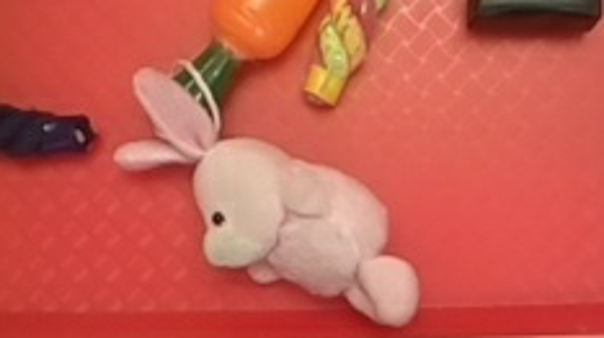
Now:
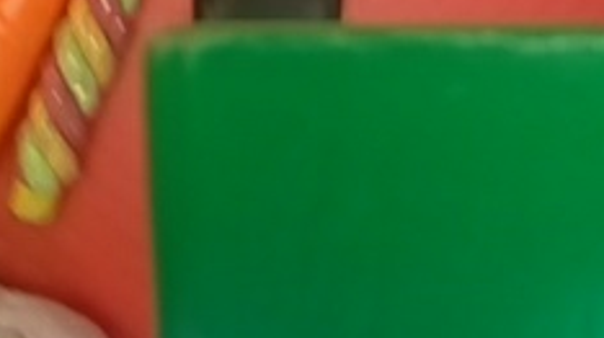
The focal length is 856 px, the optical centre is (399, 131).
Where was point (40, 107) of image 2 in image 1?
[341, 0]
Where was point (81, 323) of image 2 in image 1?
[362, 189]
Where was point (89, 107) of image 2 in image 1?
[380, 2]
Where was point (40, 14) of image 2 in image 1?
out of view
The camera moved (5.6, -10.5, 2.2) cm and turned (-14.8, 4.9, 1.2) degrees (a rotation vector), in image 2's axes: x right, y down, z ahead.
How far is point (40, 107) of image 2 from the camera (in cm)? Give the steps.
In image 1: (341, 0)
Lens distortion: small
Without the rotation = (341, 0) rotated by (14.8, -4.9, -1.2) degrees = (253, -242)
Disparity in y = -242 - 107 = -349 px
Pixels from centre = -242 - 131 = -373 px
Depth = (focal length · move down - pixels from centre · move ahead) / disparity = (856 · (-10.5) - (-373) · 2.2) / (-349) = (-8988 - (-820.6)) / (-349) = -8167.4 / (-349) = 23.4 cm
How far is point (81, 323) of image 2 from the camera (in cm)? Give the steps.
In image 1: (362, 189)
Lens distortion: small
Without the rotation = (362, 189) rotated by (14.8, -4.9, -1.2) degrees = (285, -33)
Disparity in y = -33 - 323 = -356 px
Pixels from centre = -33 - 131 = -164 px
Depth = (focal length · move down - pixels from centre · move ahead) / disparity = (856 · (-10.5) - (-164) · 2.2) / (-356) = (-8988 - (-360.8)) / (-356) = -8627.2 / (-356) = 24.2 cm
